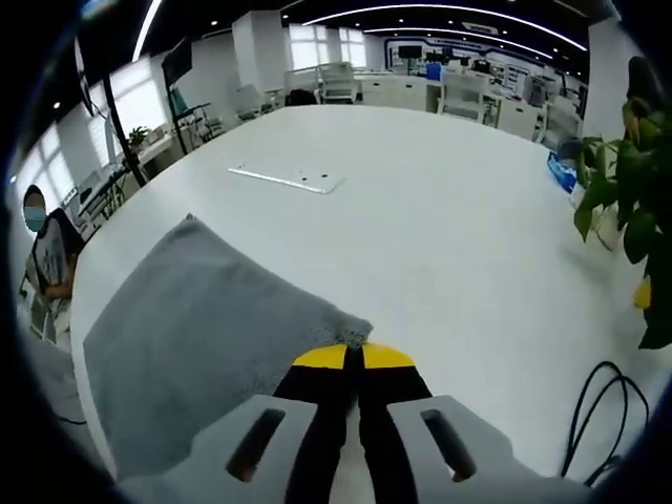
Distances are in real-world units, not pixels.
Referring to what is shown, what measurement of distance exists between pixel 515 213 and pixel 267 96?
391.3 cm

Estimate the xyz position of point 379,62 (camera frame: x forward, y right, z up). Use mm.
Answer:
(4698, 947, 5301)

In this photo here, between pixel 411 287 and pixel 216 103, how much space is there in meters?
5.036

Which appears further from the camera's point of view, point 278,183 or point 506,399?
point 278,183

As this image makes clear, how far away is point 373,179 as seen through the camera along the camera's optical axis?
349 mm

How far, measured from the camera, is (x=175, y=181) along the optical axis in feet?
1.611

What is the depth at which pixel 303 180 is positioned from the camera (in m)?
0.369

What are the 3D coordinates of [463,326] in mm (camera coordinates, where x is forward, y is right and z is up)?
(172, 106, -73)

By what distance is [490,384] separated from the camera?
0.128 metres

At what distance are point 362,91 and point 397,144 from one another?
7.697ft

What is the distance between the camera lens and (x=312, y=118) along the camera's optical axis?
0.701 m

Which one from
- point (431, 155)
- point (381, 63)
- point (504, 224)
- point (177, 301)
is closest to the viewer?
point (177, 301)

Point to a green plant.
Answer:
(618, 200)

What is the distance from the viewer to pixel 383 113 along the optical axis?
0.666 metres

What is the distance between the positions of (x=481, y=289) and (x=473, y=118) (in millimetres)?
2346

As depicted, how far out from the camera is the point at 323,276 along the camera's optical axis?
226mm

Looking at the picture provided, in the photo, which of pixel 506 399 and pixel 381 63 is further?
pixel 381 63

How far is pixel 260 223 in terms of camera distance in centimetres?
29.8

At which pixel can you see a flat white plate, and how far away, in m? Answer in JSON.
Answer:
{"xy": [285, 179], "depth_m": 0.379}
